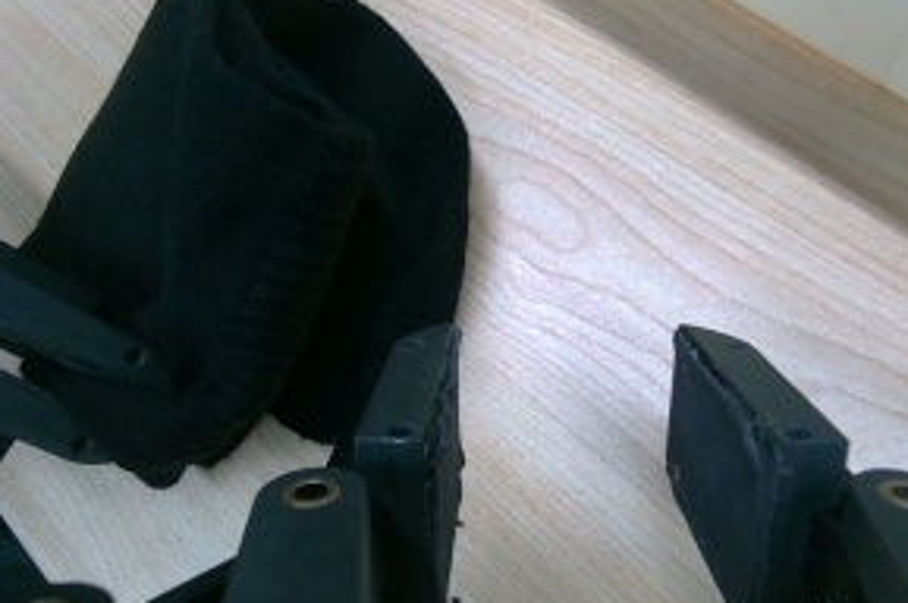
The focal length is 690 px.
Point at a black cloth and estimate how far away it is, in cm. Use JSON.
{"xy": [256, 215], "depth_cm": 11.1}
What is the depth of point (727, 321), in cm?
13.9
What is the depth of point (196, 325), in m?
0.116
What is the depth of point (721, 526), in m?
0.080
